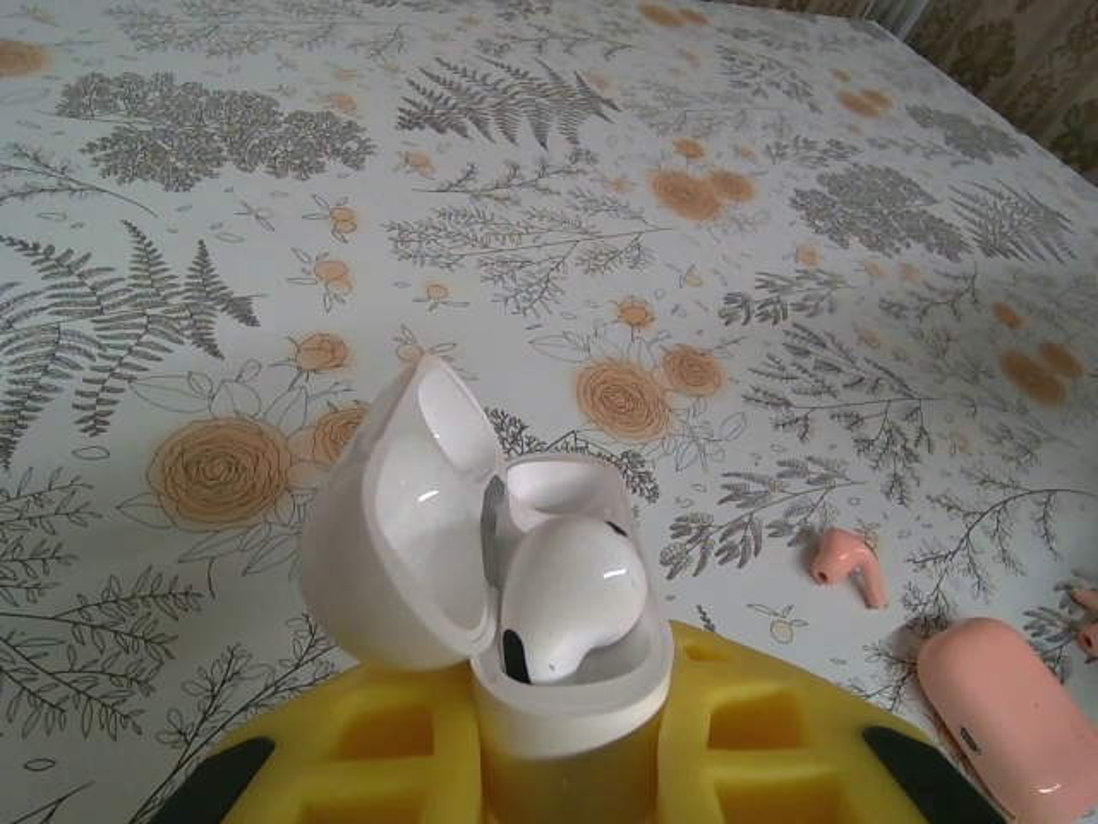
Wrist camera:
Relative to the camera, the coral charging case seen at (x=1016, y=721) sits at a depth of 207 mm.
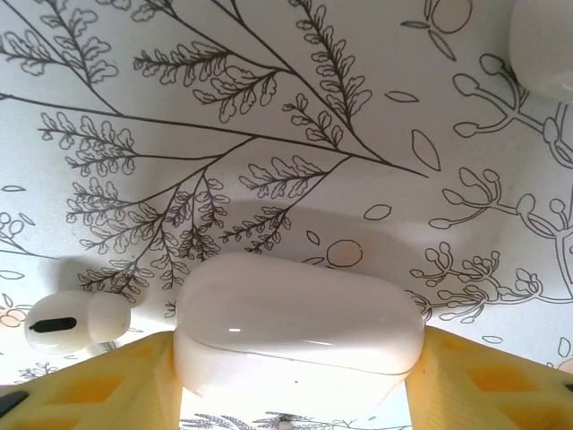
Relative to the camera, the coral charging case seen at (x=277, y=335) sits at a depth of 75 mm.
